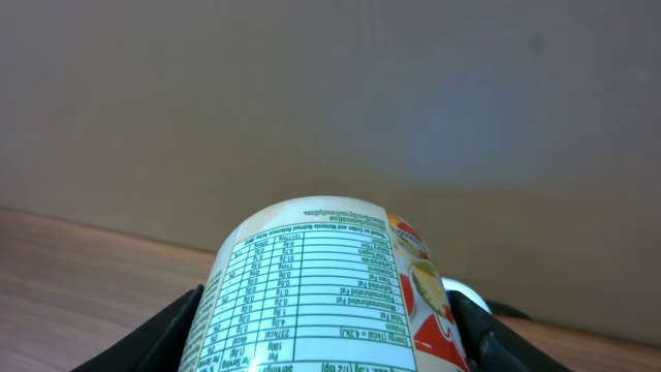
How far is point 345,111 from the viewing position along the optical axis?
202mm

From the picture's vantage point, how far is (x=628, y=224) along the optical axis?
0.180 metres

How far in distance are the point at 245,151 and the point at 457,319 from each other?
206mm

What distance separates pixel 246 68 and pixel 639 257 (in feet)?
0.841

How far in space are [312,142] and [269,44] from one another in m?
0.066

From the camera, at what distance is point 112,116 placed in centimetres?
28.9

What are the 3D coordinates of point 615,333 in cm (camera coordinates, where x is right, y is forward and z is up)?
(20.0, 23.1, -10.3)

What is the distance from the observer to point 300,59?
0.192m

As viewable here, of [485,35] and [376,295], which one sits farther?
[485,35]

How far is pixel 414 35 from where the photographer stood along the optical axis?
0.531ft

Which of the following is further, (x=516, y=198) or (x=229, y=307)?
(x=516, y=198)

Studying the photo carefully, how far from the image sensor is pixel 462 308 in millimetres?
81

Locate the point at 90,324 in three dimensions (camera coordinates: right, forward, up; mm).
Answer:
(-228, 319, -135)

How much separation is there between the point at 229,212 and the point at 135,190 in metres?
0.120

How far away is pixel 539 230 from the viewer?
0.665ft

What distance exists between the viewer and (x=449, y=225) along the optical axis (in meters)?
0.227

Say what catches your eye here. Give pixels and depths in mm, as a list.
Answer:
- white cylindrical container [309, 279]: 68 mm

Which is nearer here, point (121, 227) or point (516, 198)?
point (516, 198)
